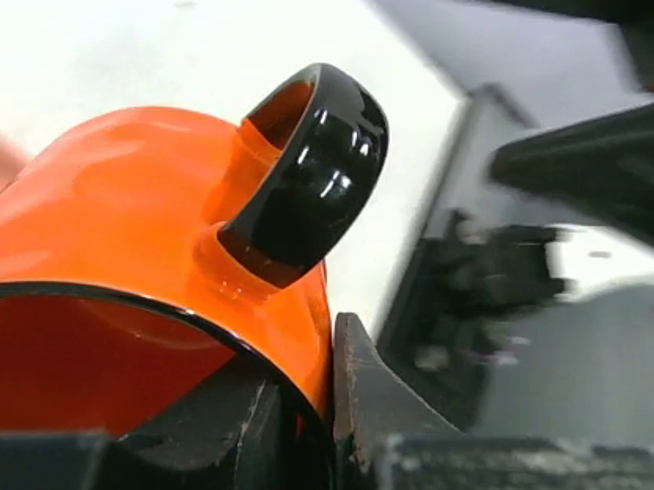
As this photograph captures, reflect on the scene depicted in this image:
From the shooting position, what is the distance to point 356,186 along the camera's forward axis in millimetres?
93

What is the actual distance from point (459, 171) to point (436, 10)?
201 mm

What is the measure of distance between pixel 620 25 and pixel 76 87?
398 mm

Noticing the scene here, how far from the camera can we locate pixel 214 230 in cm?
10.4

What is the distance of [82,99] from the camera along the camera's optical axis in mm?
488

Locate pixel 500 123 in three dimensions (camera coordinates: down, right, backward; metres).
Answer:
(-0.157, 0.224, -0.794)

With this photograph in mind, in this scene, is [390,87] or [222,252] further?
[390,87]

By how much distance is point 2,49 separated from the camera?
462mm

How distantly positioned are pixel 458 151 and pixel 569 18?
0.495m

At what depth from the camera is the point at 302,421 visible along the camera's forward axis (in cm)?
8.5

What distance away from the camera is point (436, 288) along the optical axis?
2.123 ft

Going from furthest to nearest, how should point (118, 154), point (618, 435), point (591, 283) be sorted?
1. point (618, 435)
2. point (591, 283)
3. point (118, 154)

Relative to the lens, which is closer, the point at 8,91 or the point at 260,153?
the point at 260,153

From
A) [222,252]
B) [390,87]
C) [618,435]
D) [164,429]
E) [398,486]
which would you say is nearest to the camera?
[398,486]

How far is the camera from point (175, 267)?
0.313 feet

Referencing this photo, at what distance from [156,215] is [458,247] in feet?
1.899

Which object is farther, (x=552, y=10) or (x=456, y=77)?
(x=456, y=77)

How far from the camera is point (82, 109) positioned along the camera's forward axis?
48.6 cm

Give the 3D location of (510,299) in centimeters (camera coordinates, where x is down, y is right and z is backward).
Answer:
(4.9, 16.4, -55.2)

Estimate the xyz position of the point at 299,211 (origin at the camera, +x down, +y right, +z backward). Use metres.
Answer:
(-0.005, -0.004, -0.092)

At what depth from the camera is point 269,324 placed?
100 mm

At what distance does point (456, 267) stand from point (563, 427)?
0.258 metres

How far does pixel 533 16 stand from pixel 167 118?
0.669 metres
